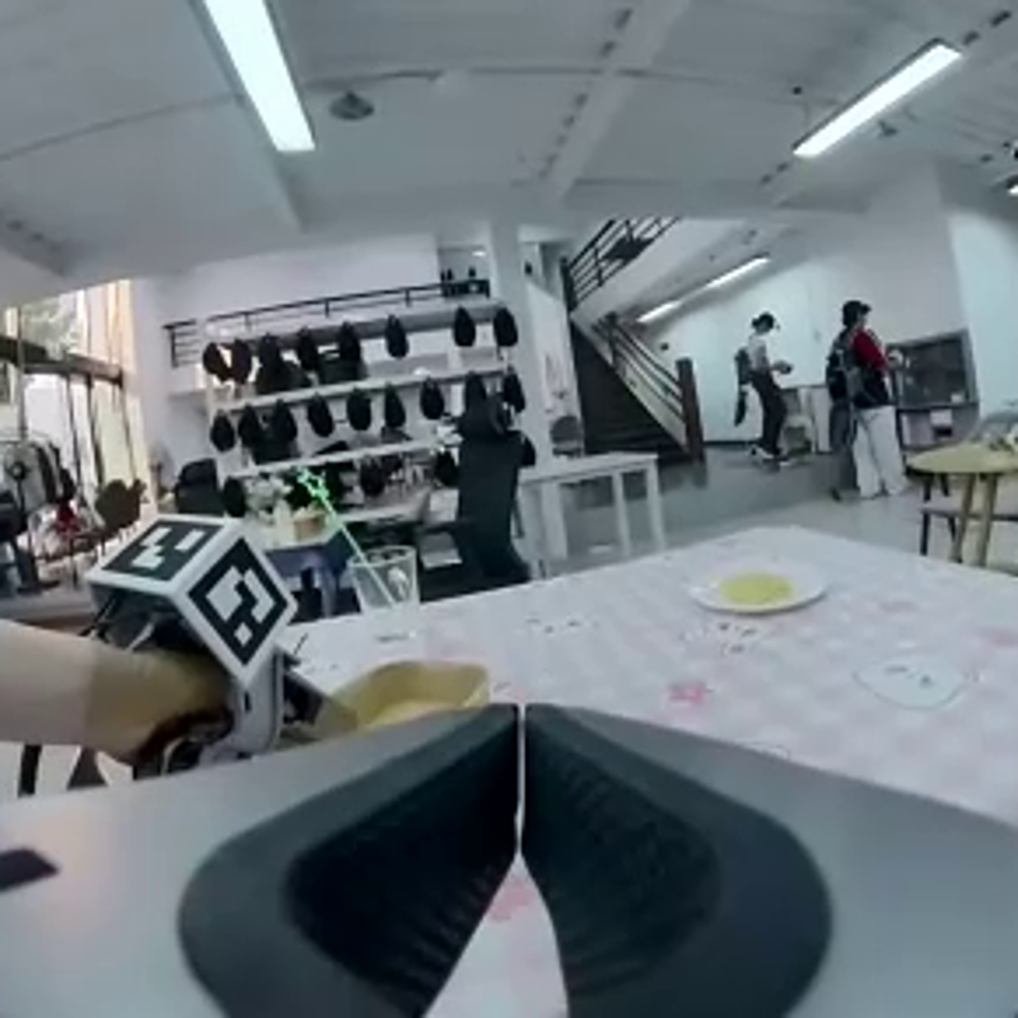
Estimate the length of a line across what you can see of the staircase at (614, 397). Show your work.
True size ≈ 87.7 cm
Edge pixels: (582, 402), (665, 390)
Apparent size = √((665 - 582)² + (402 - 390)²) = 84 px
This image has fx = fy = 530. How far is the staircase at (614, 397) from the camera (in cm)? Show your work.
Distance from the camera = focal length × true size / apparent size = 530 × 87.7 / 84 = 553.3 cm
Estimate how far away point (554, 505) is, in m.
3.804
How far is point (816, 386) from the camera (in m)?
4.607
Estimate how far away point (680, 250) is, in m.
4.878
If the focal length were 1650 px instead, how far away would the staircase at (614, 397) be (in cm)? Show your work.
Distance from the camera = focal length × true size / apparent size = 1650 × 87.7 / 84 = 1722.7 cm
